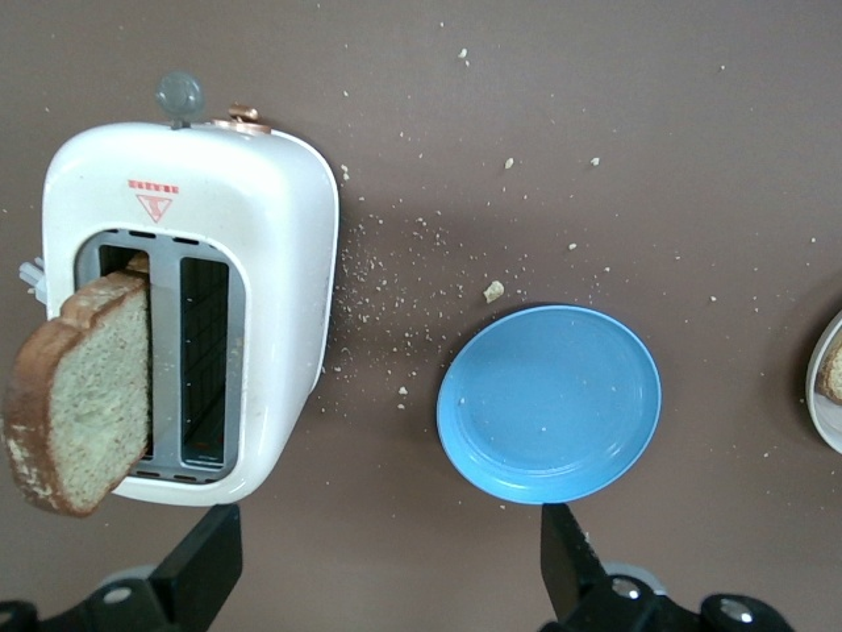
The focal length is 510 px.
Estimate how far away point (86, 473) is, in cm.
24.3
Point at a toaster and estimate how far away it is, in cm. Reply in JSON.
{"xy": [276, 262], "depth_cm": 26.5}
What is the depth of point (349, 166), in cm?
39.8
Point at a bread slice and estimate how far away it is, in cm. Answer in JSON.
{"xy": [79, 396], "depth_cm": 22.8}
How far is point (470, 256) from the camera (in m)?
0.424
